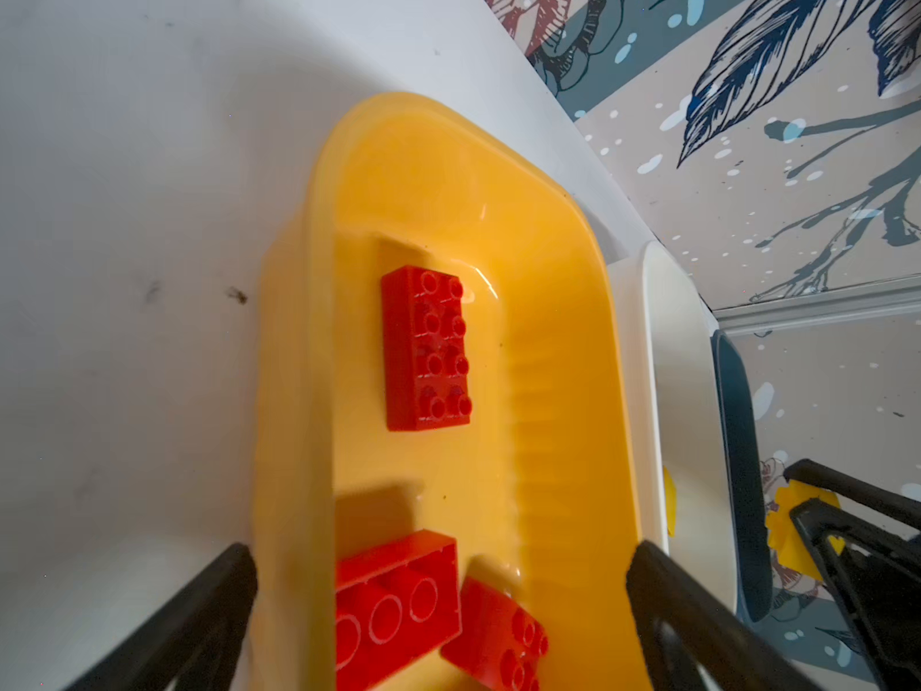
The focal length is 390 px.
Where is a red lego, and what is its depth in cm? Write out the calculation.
Location: (420, 293)
Edge pixels: (423, 268), (430, 428)
Apparent size = sqrt((430 - 423)^2 + (428 - 268)^2) = 160 px
Real size: about 6.3 cm
Depth = focal length * real size / apparent size = 390 * 6.3 / 160 = 15.4 cm
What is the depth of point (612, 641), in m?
0.180
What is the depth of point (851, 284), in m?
0.624
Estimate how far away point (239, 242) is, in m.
0.135
